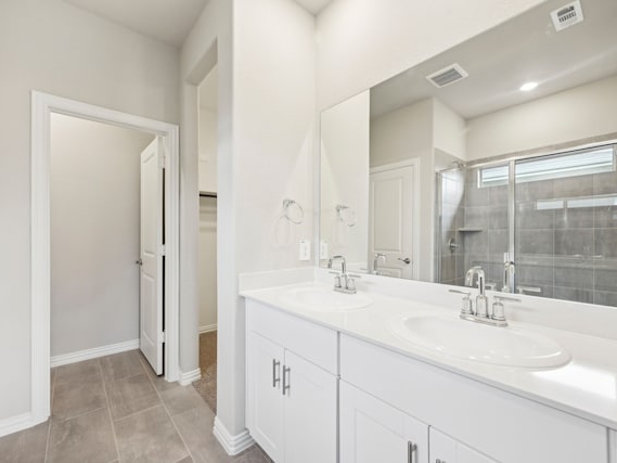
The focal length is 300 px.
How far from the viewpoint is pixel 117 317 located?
283 cm

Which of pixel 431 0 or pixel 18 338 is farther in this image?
pixel 18 338

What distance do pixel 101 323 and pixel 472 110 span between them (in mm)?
3296

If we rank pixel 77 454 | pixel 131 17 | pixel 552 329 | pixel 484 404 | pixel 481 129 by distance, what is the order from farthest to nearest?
pixel 131 17, pixel 77 454, pixel 481 129, pixel 552 329, pixel 484 404

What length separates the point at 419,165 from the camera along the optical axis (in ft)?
4.75

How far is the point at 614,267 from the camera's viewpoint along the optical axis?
911mm

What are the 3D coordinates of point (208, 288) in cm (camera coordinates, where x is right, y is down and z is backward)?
(-113, 65, -338)

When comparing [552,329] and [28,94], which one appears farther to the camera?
[28,94]

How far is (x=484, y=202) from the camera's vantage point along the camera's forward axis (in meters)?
1.21

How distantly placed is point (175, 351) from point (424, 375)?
2.08m

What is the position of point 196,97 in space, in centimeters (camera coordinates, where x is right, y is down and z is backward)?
(-88, -106, -235)

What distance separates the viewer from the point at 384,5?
1.56 m

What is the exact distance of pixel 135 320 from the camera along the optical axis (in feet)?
9.55

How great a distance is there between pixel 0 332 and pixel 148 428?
100cm

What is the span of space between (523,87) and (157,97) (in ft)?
7.78

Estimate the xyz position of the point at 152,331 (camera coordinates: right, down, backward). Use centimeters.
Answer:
(-129, 83, -248)

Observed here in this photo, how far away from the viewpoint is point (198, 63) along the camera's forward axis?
2078mm

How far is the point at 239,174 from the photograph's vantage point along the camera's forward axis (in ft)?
5.21

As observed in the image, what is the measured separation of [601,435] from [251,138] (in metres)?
1.65

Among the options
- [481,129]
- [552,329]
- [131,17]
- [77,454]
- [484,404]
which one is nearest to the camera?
[484,404]

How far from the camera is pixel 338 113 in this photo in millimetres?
1836

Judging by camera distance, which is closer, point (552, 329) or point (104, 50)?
point (552, 329)

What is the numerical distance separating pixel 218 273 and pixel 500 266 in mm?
1400
